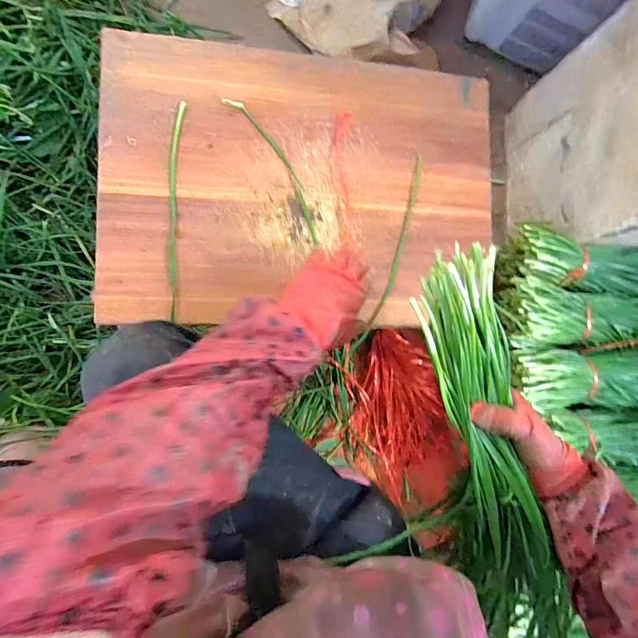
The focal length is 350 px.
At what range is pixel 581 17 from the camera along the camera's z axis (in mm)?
723

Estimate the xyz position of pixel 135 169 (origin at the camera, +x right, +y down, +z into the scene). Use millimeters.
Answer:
(-239, -195, 451)

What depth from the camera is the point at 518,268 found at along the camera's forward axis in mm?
617

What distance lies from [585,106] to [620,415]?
56.3 cm

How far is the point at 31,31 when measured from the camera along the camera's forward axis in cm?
58.3

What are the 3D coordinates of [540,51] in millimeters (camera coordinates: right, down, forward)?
(520, -626, 813)

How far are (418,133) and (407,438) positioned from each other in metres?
0.583

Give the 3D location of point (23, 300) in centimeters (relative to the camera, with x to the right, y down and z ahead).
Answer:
(-52.9, -3.2, 62.2)

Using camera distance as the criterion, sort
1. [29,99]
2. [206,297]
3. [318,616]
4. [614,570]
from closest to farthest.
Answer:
[318,616] < [614,570] < [206,297] < [29,99]

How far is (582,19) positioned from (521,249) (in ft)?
1.804

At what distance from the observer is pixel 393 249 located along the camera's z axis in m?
0.502

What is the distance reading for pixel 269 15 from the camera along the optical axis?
797 millimetres

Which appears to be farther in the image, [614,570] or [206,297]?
[206,297]

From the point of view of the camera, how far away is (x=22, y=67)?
0.584m

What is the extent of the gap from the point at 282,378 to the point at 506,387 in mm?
222

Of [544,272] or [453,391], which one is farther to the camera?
[544,272]

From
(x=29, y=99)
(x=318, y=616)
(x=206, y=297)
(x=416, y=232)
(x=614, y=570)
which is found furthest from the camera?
(x=29, y=99)

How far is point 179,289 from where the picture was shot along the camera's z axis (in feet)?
1.474

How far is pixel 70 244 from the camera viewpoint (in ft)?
2.096

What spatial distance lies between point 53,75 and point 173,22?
328 mm

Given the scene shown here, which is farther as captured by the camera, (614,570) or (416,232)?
(416,232)

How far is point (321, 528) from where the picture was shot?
1.121ft

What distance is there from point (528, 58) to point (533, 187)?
34.7cm
